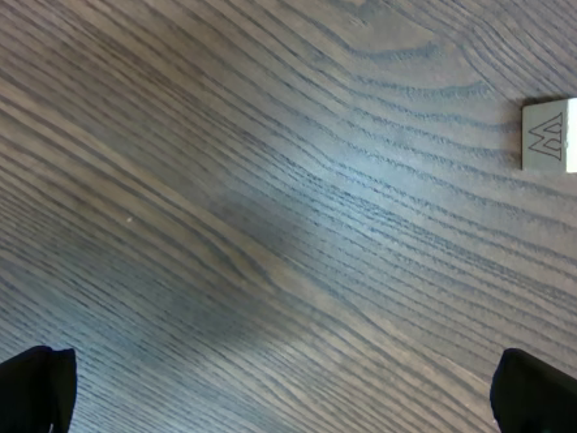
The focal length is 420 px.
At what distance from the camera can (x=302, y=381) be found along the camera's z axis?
212mm

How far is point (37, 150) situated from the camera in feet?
0.60

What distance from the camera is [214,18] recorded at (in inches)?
7.34

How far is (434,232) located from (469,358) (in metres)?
0.07

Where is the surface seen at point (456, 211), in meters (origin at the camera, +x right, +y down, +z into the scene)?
(0.082, -0.002, 0.212)

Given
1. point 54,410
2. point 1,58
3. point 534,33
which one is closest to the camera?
point 54,410

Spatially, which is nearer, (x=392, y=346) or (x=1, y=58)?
(x=1, y=58)

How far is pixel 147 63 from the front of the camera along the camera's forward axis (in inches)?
7.27

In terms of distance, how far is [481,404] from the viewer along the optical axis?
0.745 feet

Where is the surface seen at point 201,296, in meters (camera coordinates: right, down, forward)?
(-0.042, 0.038, 0.200)

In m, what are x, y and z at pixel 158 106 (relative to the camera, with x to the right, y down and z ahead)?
(-0.058, -0.049, 0.188)

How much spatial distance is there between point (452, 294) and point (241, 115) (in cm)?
13.7

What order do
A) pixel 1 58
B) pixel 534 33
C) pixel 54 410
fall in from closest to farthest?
pixel 54 410 → pixel 1 58 → pixel 534 33

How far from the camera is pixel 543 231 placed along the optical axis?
0.22 metres

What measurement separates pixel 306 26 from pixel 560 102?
0.11 metres

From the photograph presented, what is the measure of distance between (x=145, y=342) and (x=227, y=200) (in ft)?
0.26

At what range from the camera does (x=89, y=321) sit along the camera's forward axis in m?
0.19

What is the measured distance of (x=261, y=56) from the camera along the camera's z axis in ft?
0.63

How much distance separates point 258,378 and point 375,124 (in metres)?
0.14

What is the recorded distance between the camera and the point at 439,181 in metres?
0.21

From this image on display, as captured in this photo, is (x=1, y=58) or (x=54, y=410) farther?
(x=1, y=58)

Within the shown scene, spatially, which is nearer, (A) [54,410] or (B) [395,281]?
(A) [54,410]

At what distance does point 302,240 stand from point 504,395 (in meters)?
0.12
